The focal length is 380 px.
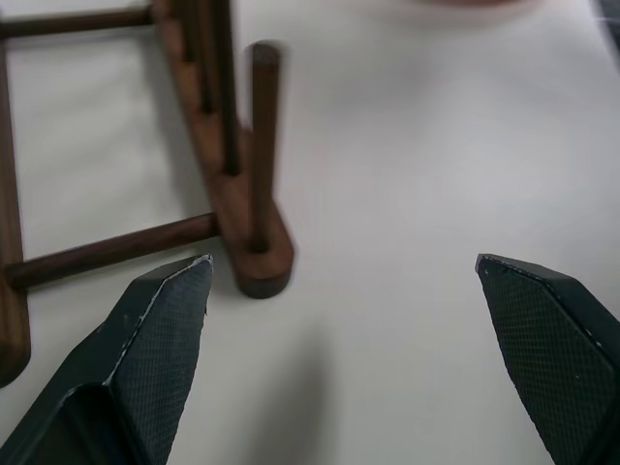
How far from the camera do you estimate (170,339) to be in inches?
2.92

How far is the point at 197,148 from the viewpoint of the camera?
18.0 centimetres

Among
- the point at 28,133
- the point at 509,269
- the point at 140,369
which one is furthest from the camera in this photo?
the point at 28,133

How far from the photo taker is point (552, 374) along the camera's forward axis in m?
0.07

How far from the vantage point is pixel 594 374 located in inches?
2.39

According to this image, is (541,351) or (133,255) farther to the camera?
(133,255)

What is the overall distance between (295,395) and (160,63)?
206mm

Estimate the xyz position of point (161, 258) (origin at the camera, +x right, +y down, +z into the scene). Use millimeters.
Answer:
(-62, 9, 161)

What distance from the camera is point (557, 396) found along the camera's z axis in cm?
7.0

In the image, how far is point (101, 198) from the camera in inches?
6.80

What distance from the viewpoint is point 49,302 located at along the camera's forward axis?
14.5 cm

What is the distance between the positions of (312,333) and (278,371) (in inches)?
0.78

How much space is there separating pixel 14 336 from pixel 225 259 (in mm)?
80

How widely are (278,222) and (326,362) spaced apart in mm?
60

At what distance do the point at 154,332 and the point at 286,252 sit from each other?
0.09m

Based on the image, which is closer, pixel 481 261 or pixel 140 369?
pixel 140 369

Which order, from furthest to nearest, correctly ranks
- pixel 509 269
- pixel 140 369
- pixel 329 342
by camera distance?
pixel 329 342 > pixel 509 269 > pixel 140 369

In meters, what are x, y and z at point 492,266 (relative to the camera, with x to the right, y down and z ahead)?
(0.046, 0.007, 0.094)

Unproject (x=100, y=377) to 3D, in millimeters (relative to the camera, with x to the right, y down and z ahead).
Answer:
(-31, 21, 55)

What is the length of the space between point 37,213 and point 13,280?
0.04m

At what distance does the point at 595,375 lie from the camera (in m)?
0.06

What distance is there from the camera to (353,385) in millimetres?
142
